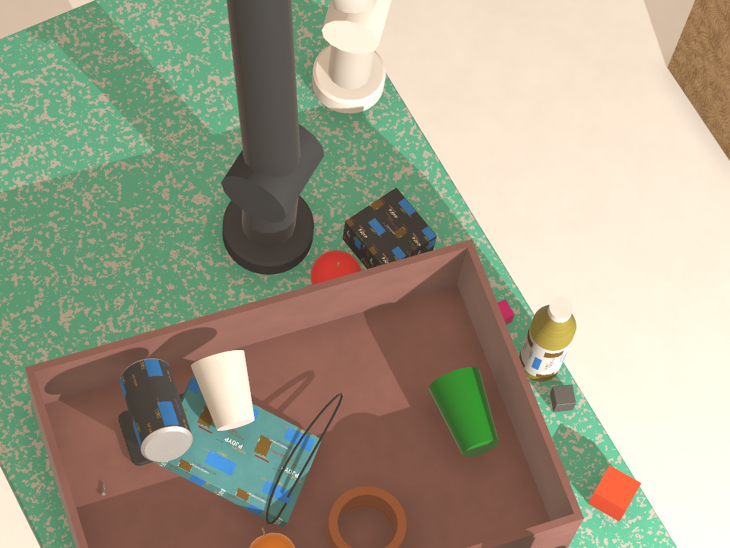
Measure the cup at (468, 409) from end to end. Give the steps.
Physical size ≈ 11.2 cm
Endpoints: (450, 372), (489, 450)
Size in pixels = √((489 - 450)² + (450 - 372)²) = 87 px
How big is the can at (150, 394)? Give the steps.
Physical size ≈ 13.3 cm
Endpoints: (140, 360), (171, 459)
Size in pixels = √((171 - 140)² + (459 - 360)²) = 104 px
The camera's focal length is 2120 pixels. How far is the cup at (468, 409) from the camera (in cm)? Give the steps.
Distance from the camera = focal length · physical size / size in pixels = 2120 · 11.2 / 87 = 272.9 cm
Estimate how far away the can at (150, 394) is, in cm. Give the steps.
Distance from the camera = focal length · physical size / size in pixels = 2120 · 13.3 / 104 = 271.1 cm
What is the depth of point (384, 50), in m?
4.023
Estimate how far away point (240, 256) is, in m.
2.835
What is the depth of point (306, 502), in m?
2.730
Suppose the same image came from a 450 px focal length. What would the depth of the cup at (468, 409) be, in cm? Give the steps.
Distance from the camera = focal length · physical size / size in pixels = 450 · 11.2 / 87 = 57.9 cm
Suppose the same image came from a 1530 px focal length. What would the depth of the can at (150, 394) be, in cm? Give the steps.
Distance from the camera = focal length · physical size / size in pixels = 1530 · 13.3 / 104 = 195.7 cm
